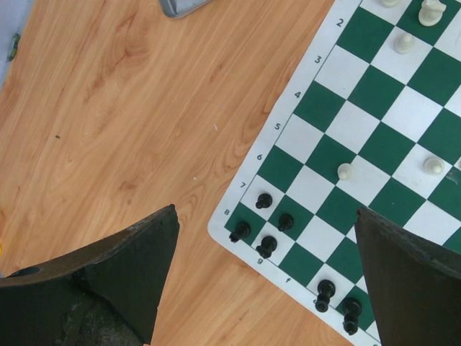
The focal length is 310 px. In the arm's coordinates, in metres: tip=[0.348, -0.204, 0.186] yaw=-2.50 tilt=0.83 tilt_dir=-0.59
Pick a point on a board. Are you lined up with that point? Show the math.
Board: pixel (379, 109)
Going straight down, the gripper lands at: (325, 174)
Error right in the image: about 0.047 m
Error up in the image: about 0.062 m
Image right, in the arm's axes = (cos(yaw), sin(yaw)) = (cos(-2.50), sin(-2.50)) = (-0.801, -0.598)
Image up, in the arm's axes = (-sin(yaw), cos(yaw)) = (0.598, -0.801)
Move = error right * image right + error up * image up = 0.047 * (-0.801, -0.598) + 0.062 * (0.598, -0.801) = (-0.001, -0.078) m
New position = tip + move = (0.348, -0.204) + (-0.001, -0.078) = (0.347, -0.282) m
Length of the move = sqrt((-0.001)^2 + (-0.078)^2) = 0.078 m
Lined up (within 0.02 m)? 0.078 >= 0.02, so no
